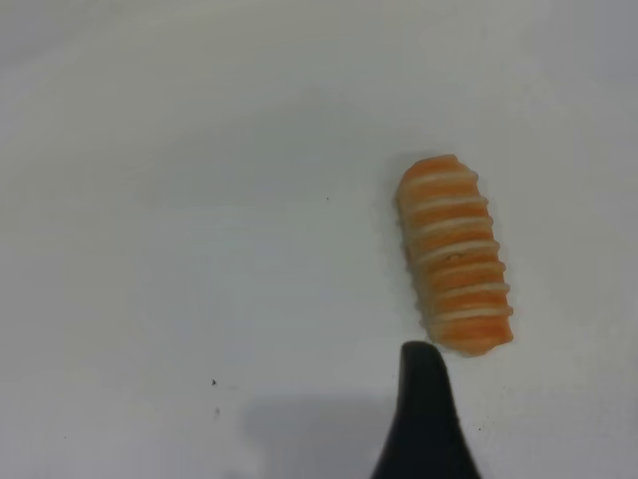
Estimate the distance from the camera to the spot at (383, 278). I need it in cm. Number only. 46.4
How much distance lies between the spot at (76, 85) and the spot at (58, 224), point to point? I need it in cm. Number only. 12.4
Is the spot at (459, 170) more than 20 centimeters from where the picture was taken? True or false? True.
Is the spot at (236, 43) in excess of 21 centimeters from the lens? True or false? True.
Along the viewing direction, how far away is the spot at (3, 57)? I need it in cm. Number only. 53.2
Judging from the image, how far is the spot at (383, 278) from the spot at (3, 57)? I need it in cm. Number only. 37.9
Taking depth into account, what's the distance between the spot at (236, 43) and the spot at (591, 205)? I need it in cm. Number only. 31.9
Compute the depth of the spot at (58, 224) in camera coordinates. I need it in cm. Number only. 48.7
